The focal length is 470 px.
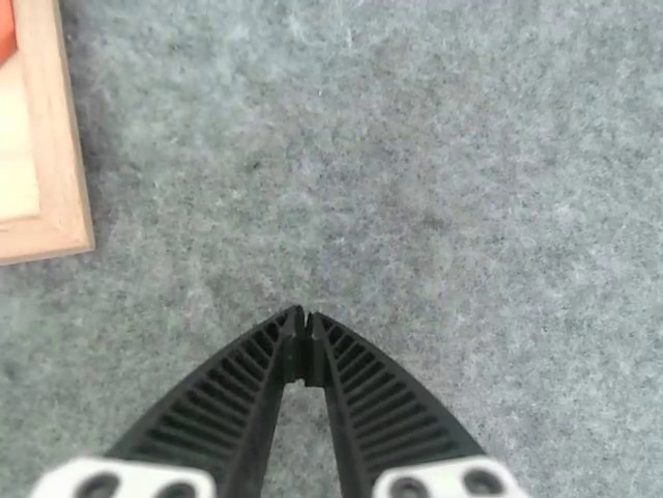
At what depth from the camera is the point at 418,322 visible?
0.514ft

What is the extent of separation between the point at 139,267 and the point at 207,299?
2.1 centimetres

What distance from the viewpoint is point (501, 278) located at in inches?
6.59

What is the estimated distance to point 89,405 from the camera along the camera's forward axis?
128mm

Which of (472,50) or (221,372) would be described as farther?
(472,50)

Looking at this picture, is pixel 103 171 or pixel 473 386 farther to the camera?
pixel 473 386

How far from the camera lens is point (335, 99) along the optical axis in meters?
0.160

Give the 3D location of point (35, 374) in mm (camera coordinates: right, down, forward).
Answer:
(-82, 33, 126)

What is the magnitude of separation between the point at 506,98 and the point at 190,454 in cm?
16.1

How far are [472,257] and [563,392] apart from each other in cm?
5.8

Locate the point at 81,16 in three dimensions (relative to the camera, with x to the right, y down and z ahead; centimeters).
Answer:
(-7.9, -7.1, 14.2)

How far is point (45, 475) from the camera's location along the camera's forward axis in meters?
0.124

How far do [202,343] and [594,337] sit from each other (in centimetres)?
14.0

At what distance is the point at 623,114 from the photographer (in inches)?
7.57

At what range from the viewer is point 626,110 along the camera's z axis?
193mm

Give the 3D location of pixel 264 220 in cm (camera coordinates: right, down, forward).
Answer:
(-2.4, -0.9, 14.7)

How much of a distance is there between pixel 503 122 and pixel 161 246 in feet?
0.425

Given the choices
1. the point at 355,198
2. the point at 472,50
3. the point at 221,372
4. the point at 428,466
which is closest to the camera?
the point at 428,466

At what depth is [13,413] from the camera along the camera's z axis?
0.123 meters

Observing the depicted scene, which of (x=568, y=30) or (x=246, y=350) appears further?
(x=568, y=30)

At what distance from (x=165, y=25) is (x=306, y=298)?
9.7 cm

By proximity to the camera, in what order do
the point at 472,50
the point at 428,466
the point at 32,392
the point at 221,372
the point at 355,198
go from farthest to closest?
1. the point at 472,50
2. the point at 355,198
3. the point at 32,392
4. the point at 221,372
5. the point at 428,466

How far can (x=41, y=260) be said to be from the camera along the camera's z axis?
0.130m
